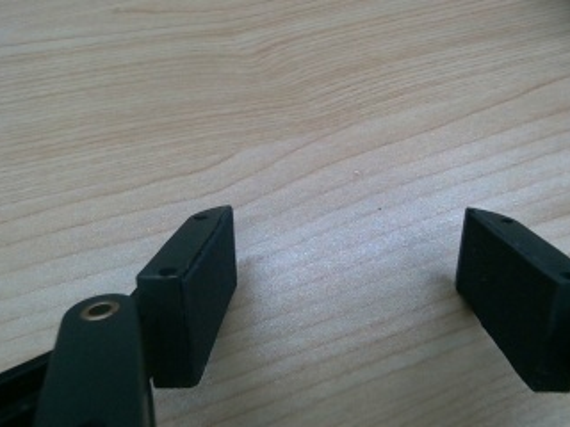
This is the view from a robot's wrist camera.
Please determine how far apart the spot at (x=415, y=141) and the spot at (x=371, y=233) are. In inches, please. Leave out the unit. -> 1.6
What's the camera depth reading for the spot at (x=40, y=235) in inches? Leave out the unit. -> 5.0
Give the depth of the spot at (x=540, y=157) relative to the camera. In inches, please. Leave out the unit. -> 5.1
